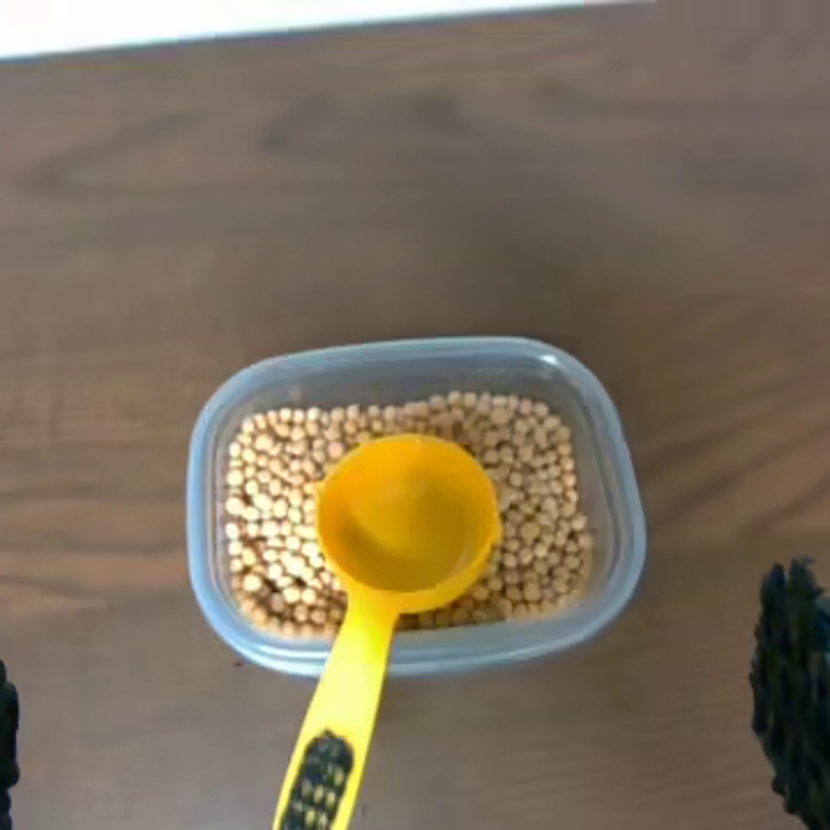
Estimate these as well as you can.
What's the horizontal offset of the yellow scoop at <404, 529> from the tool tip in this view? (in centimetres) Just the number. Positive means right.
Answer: 1.7
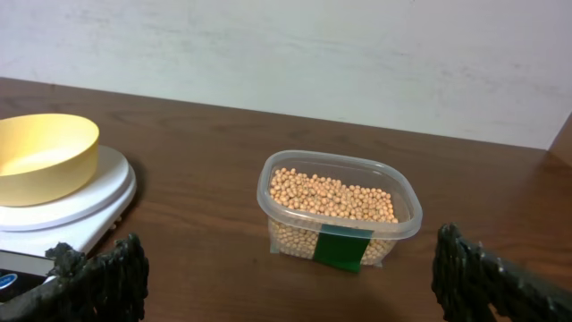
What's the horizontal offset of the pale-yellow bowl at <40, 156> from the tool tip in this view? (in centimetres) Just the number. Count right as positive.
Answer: -27.2
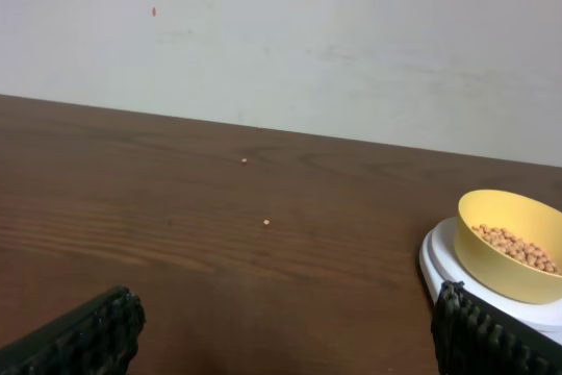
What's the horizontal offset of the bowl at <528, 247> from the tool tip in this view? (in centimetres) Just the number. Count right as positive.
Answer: 23.4
